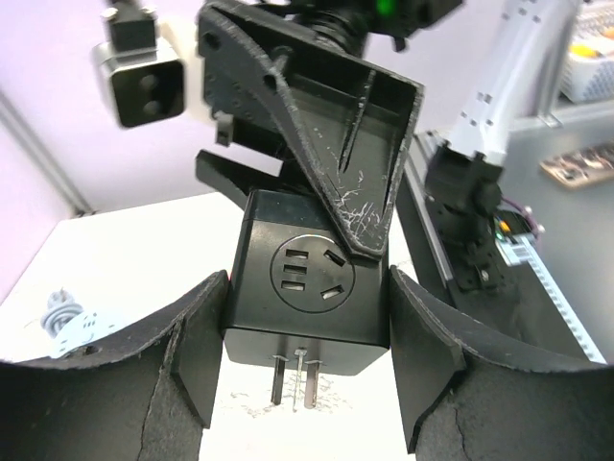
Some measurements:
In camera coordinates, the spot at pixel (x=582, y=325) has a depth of 428 mm.
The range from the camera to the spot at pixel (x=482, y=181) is 446 mm.
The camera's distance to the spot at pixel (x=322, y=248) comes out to 143 mm.
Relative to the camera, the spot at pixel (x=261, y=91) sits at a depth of 162 mm.
